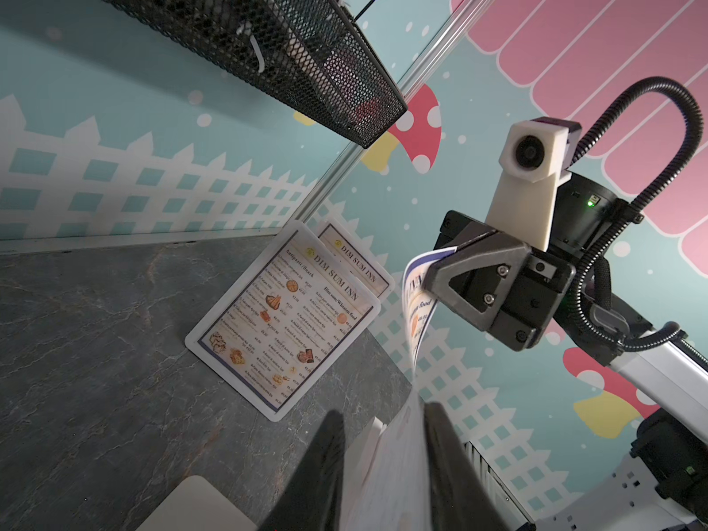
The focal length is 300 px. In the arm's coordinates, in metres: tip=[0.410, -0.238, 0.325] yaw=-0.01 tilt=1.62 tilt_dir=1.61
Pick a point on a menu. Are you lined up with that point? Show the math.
Menu: pixel (301, 308)
Going straight down, the gripper lands: below the image
Gap right in the image ≈ 0.012 m
Gap up in the image ≈ 0.282 m
Image right, in the arm's axes = (cos(yaw), sin(yaw)) = (cos(-0.01), sin(-0.01)) = (1.000, -0.010)
Image up, in the arm's axes = (-sin(yaw), cos(yaw)) = (0.010, 1.000)
Move = gap right × image right + gap up × image up = 0.012 × (1.000, -0.010) + 0.282 × (0.010, 1.000) = (0.015, 0.282) m
New position = tip + move = (0.410, -0.238) + (0.015, 0.282) = (0.425, 0.044) m
Length of the move = √(0.015² + 0.282²) = 0.282 m
Lined up (within 0.02 m)? 0.282 ≥ 0.02, so no
